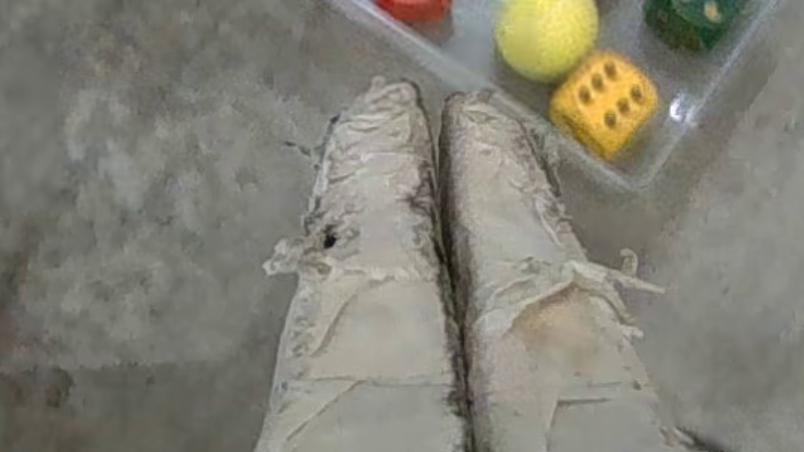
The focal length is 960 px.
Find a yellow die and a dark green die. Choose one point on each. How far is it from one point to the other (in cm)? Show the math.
Yellow die: at (608, 98), depth ≈ 56.7 cm
Dark green die: at (695, 5), depth ≈ 57.4 cm
Offset in the image plane ≈ 7.8 cm
Depth offset = 57.4 − 56.7 = 0.7 cm
Total distance = √(offset in the image plane² + depth offset²) = √(7.8² + 0.7²) = 7.8 cm
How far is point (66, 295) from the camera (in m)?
0.629
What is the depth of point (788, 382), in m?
0.576
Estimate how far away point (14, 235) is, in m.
0.640
